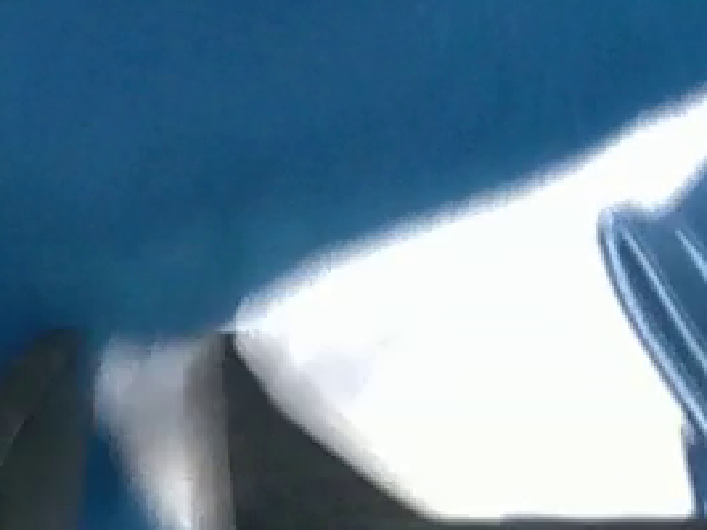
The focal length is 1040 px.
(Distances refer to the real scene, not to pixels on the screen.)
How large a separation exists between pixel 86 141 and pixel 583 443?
0.339 ft

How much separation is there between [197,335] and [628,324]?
0.248 ft

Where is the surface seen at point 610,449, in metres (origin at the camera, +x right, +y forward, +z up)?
(0.045, 0.197, -0.033)

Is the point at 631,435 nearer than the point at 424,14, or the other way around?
the point at 424,14

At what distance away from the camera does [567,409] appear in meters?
0.194

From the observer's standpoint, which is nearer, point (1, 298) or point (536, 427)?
point (1, 298)

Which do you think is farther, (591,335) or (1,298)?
(591,335)

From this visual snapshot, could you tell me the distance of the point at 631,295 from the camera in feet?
0.628

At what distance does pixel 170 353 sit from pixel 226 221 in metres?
0.025

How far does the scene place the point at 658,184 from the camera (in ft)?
0.620

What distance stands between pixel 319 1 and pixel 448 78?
2.5 centimetres

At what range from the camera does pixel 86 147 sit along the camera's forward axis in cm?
16.6

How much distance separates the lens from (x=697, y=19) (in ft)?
0.601

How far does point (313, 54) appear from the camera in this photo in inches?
6.70

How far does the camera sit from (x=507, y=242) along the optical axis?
7.36 inches

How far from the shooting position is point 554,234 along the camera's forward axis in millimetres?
188

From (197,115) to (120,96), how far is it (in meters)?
0.013

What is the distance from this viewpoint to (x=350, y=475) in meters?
0.093

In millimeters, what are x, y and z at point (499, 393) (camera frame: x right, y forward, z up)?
(25, 191, -23)

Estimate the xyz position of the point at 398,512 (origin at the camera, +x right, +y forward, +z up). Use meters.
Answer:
(0.003, 0.083, -0.019)

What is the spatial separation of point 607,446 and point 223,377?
0.231 feet
